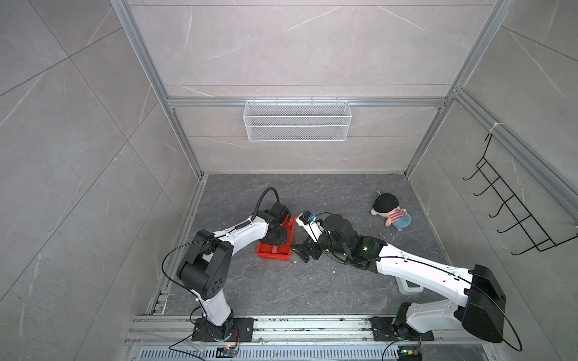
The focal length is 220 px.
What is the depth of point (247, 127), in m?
0.90
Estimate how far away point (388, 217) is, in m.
1.01
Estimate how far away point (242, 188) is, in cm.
117.0
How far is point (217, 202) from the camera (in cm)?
110.6
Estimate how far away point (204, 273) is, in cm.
47.7
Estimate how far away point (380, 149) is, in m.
1.16
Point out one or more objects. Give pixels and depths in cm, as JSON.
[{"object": "white wire mesh basket", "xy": [334, 124], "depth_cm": 90.0}]
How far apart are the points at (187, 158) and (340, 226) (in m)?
0.94
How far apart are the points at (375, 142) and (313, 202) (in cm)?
44.0
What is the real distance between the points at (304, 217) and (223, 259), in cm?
25.9
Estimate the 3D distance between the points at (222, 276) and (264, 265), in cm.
42.0
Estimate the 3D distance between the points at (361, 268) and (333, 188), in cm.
65.1
